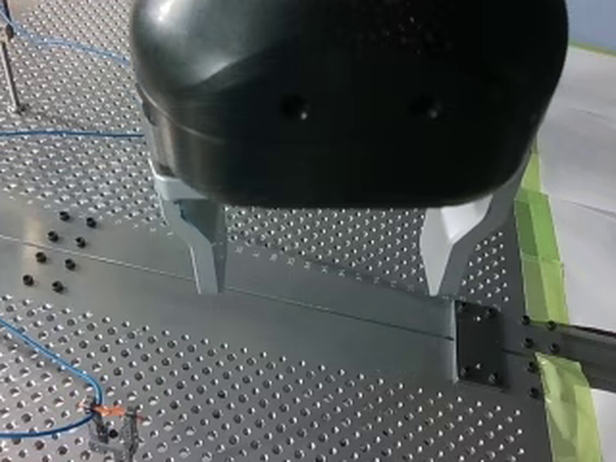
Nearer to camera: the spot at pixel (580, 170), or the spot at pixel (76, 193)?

the spot at pixel (76, 193)

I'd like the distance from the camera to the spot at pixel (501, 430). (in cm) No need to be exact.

57 cm

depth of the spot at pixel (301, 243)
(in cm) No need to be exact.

68 cm

